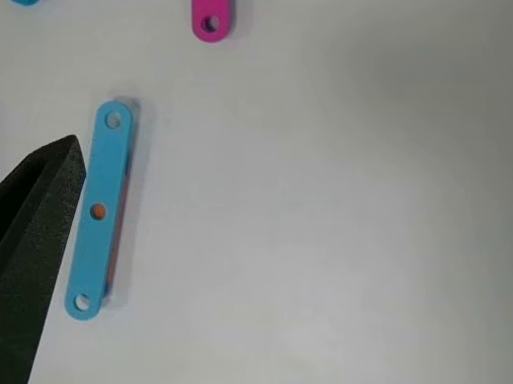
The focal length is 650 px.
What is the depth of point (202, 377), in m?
0.35
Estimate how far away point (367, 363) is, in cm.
33.4
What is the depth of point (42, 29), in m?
0.36
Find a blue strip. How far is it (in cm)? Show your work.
Location: (113, 125)
Opposite edges: (83, 318), (119, 101)
Span in the image = sqrt((119 - 83)^2 + (318 - 101)^2) = 220 px
Physical span: about 11.9 cm
Depth = focal length * physical span / span in the image = 650 * 11.9 / 220 = 35.2 cm
